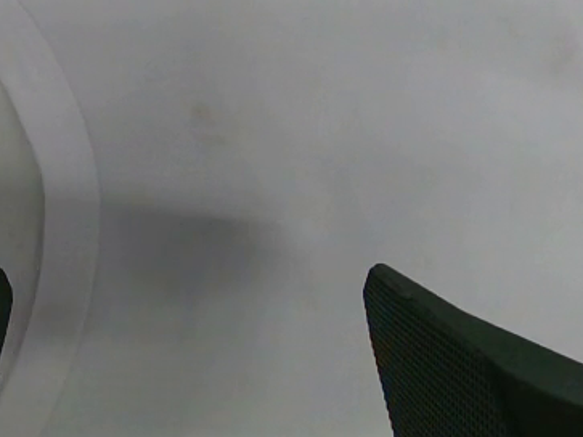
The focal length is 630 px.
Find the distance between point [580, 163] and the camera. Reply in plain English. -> Point [580, 163] has a depth from the camera of 20.9 cm.
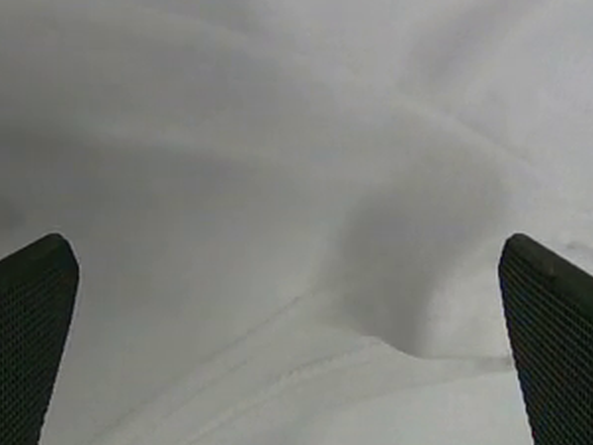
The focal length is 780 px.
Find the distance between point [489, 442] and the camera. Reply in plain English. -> Point [489, 442] has a depth from the camera of 27.7 cm.
